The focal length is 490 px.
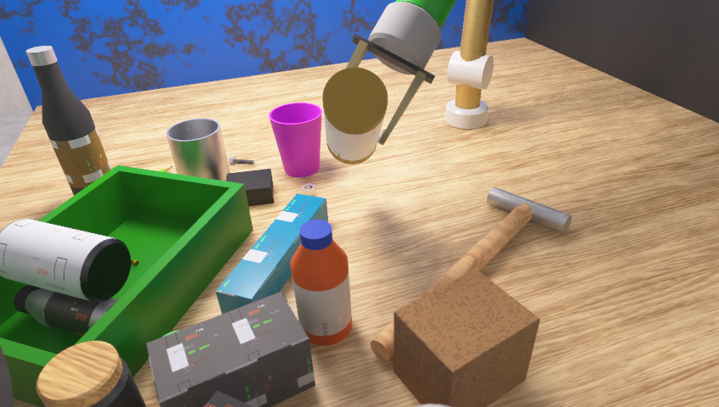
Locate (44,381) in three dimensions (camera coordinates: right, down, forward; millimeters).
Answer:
(-231, 131, 360)

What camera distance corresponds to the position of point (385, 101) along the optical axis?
481 millimetres

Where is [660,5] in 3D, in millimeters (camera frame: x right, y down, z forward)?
(588, -386, 956)

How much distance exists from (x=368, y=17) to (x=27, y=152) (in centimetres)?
79.5

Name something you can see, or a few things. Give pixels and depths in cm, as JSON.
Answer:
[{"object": "cup", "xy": [298, 136], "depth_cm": 73.7}, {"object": "mug", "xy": [199, 151], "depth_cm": 71.4}, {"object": "bottle", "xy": [321, 285], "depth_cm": 45.8}, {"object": "box", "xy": [255, 186], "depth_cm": 71.6}]

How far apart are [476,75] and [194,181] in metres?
0.505

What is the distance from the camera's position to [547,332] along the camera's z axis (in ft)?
1.668

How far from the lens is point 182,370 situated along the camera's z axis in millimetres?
403

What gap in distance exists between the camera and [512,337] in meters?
0.402

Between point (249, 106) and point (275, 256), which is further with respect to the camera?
point (249, 106)

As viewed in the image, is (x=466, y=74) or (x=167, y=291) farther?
(x=466, y=74)

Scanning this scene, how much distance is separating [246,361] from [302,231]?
0.123 meters

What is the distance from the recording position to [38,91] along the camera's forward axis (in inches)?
42.29

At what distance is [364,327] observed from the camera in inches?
20.60

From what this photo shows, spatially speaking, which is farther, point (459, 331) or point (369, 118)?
point (369, 118)

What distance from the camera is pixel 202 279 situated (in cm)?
57.3

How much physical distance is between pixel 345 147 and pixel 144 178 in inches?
12.06

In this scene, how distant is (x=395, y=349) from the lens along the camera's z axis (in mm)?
453
